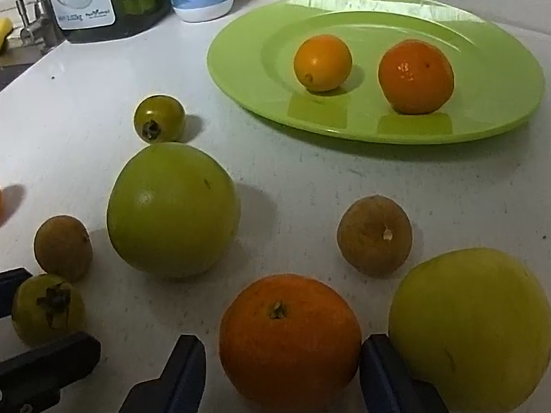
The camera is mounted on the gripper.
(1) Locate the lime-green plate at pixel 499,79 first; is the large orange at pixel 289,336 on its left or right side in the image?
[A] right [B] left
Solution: B
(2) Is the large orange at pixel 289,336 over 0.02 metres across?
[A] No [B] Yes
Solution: B
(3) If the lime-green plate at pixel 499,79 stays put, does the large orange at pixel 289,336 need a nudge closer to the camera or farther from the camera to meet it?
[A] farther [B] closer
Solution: A
